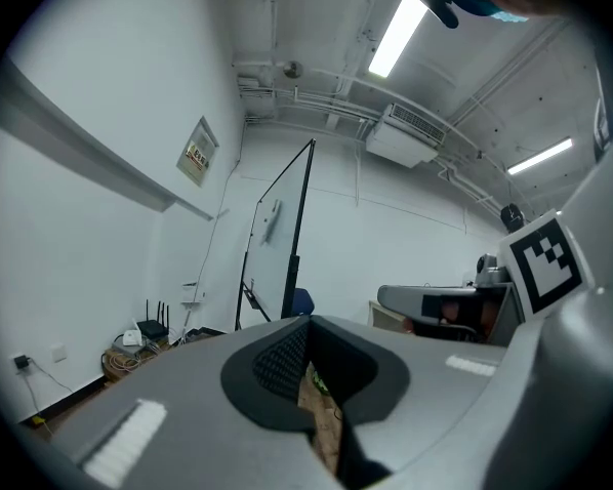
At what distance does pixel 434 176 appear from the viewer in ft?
7.62

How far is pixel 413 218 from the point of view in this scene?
7.122ft

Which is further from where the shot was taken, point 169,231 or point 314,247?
point 314,247

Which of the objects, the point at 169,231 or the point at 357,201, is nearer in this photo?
the point at 169,231

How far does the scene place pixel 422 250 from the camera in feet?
7.04

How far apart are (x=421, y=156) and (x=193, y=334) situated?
12.910 ft

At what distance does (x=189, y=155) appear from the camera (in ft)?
3.52

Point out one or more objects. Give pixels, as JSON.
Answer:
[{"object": "whiteboard", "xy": [280, 233]}]

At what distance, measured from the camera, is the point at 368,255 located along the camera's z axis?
2.04 m

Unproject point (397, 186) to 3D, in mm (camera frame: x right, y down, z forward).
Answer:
(1461, -953, 2186)

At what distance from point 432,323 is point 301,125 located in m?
2.64

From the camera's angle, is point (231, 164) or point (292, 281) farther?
point (231, 164)

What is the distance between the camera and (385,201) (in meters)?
2.14

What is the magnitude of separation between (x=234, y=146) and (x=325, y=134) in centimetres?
137.1

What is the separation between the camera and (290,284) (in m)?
0.56

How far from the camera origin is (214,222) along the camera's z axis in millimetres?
1806

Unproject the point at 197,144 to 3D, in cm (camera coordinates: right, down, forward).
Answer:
(-102.8, -93.7, 112.4)

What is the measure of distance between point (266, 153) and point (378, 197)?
1.78 metres
